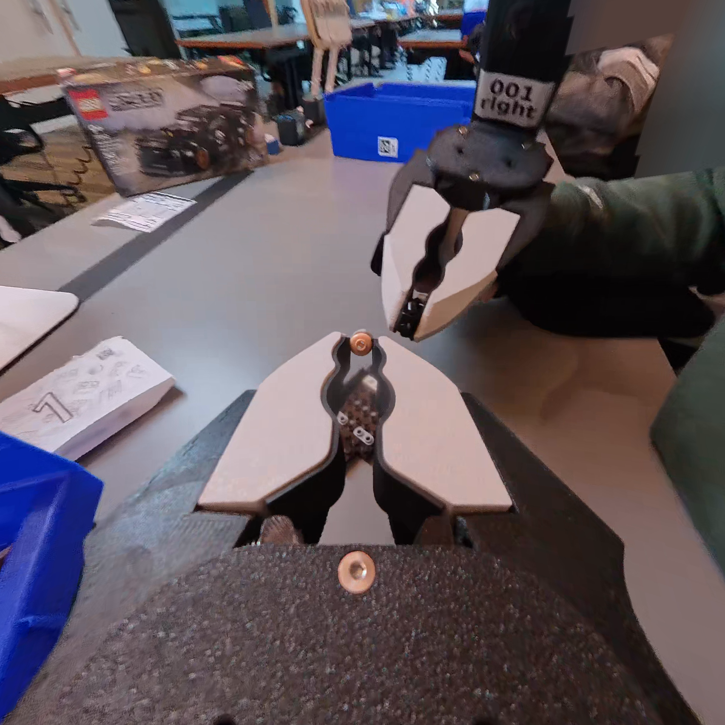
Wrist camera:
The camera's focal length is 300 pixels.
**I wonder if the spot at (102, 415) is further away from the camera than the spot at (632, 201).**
No.

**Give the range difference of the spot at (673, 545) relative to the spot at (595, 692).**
5.2 inches.

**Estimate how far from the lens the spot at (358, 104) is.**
22.3 inches.

